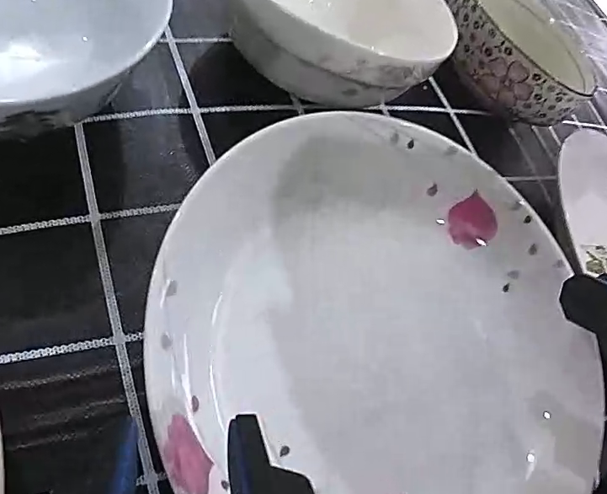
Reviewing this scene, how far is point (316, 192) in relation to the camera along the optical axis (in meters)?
0.193

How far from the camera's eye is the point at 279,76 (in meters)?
0.215

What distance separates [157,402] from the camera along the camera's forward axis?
0.121 m

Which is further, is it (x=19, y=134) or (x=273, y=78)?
(x=273, y=78)

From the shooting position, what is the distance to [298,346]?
0.175 meters

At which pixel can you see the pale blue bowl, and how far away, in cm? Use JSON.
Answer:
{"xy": [17, 23], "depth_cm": 17.7}

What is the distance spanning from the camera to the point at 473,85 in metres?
0.287

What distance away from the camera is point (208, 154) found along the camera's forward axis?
20.8cm

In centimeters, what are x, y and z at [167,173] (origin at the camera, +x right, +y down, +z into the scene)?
(-5.2, -2.9, 19.6)

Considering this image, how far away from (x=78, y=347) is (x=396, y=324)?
0.384 ft

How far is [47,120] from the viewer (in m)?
0.144

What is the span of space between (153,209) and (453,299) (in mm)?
127

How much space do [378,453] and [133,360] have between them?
0.299 feet

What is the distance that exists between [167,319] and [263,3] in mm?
125

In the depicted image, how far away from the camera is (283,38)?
0.628 feet

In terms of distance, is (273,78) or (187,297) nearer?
(187,297)

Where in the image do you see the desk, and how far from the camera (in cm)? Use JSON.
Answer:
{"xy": [38, 267], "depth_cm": 15.9}

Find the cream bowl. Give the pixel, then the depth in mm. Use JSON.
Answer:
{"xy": [337, 6], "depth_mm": 260}

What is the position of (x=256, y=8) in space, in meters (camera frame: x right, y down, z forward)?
(-0.014, -0.093, 0.187)

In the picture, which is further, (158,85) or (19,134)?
(158,85)

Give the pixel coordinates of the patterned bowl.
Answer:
[522,48]

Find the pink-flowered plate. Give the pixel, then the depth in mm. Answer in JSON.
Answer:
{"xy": [375, 335], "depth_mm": 190}
